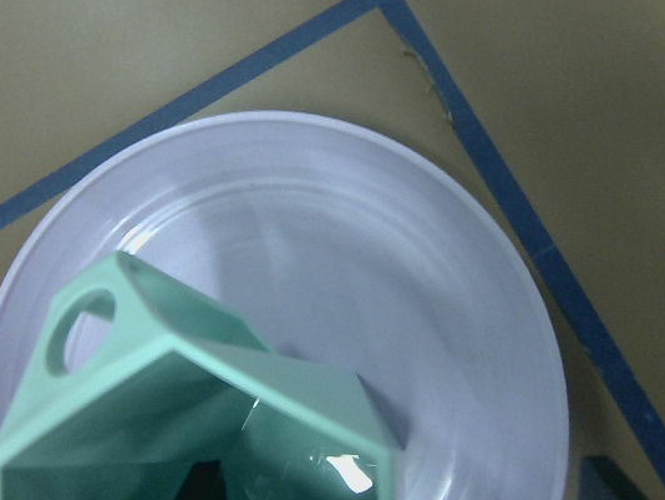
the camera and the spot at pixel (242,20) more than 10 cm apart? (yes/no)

yes

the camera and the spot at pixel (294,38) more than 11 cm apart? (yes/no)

yes

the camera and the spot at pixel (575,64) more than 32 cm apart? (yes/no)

no

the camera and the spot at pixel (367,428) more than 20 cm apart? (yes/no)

no

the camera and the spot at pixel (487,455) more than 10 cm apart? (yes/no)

yes

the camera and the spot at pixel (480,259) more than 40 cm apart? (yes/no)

no

